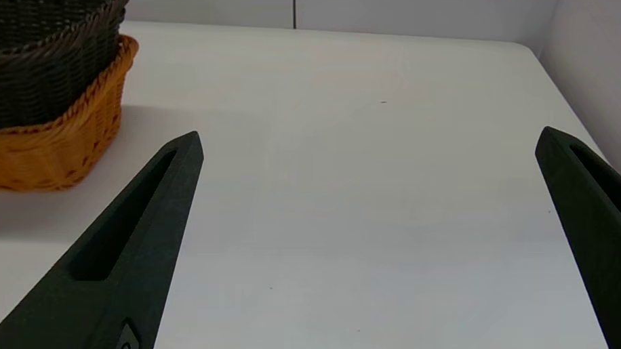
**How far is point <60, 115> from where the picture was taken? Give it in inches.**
I'd say 14.3 in.

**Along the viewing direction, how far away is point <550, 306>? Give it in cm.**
I'd estimate 30.4 cm.

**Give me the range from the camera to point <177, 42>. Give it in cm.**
Its depth is about 62.6 cm.

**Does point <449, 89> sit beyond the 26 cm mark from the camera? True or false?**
true

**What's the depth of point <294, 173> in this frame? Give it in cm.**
Looks like 41.2 cm.

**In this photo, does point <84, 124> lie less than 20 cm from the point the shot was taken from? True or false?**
false

